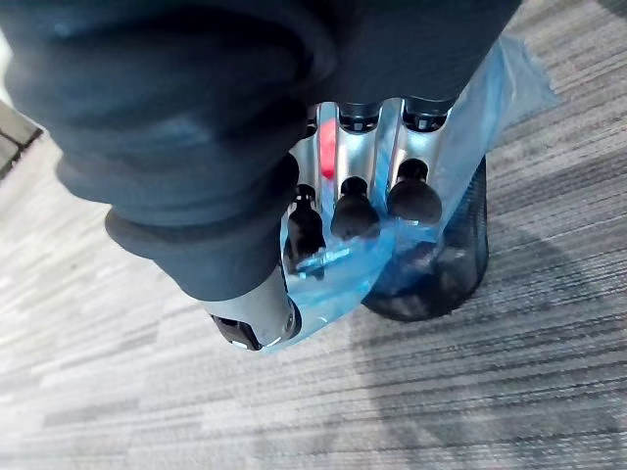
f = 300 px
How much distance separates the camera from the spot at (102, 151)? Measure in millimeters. It's about 52 mm away.
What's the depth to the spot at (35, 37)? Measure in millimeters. That's 37 mm.
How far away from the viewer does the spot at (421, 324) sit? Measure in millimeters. It's about 332 mm away.
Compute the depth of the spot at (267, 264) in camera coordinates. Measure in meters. Maybe 0.09 m.
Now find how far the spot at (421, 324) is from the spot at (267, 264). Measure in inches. They're about 12 in apart.
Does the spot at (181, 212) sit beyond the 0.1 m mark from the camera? nope
